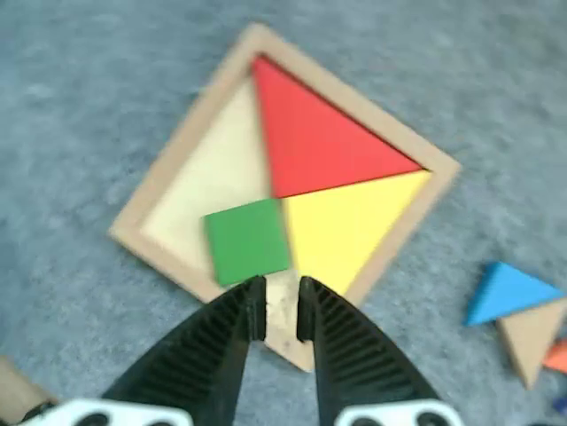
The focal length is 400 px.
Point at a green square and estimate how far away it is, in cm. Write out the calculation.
Location: (249, 240)
Edges: (209, 252), (286, 231)
Size in pixels = sqrt((286 - 209)^2 + (252 - 231)^2) = 80 px
Real size ≈ 3.7 cm
Distance from the camera = focal length * real size / size in pixels = 400 * 3.7 / 80 = 18.5 cm
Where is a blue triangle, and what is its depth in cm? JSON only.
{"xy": [507, 287], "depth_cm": 18.3}
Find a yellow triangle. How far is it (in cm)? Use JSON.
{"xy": [350, 234], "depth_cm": 18.6}
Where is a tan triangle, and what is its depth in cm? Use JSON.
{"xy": [532, 335], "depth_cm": 18.2}
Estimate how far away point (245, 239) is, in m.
0.19
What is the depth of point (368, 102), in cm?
18.5
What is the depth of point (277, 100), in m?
0.19
